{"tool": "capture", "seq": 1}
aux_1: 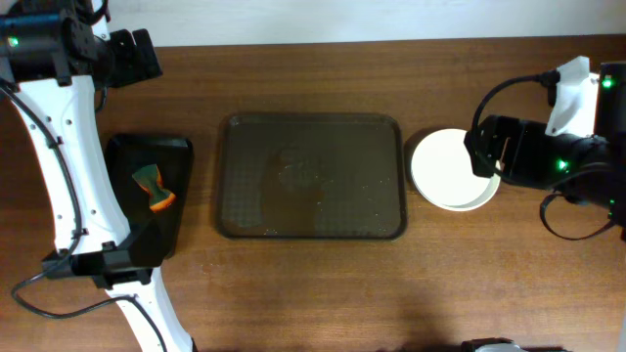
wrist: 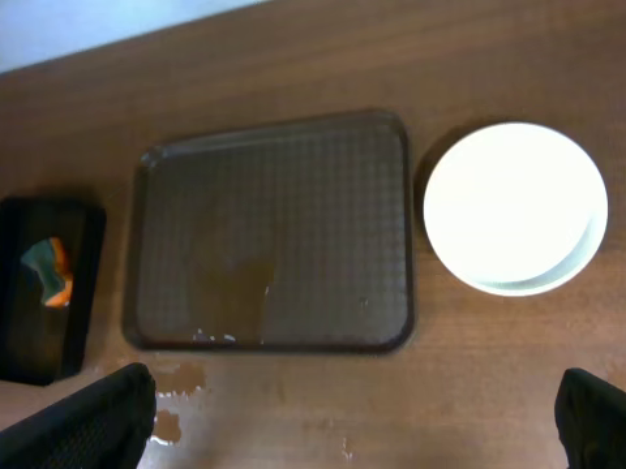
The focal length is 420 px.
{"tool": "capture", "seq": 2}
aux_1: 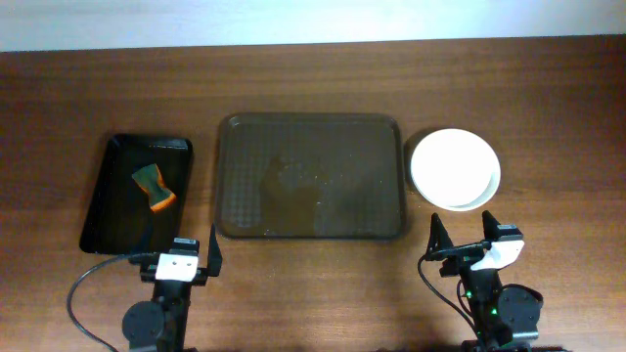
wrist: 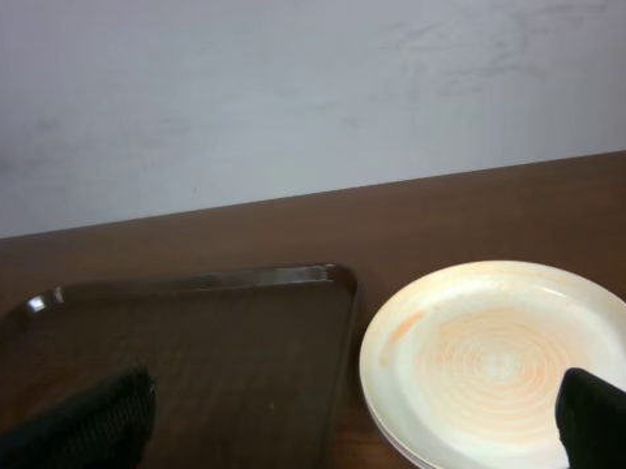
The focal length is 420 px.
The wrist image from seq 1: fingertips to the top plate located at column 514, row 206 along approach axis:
15 in
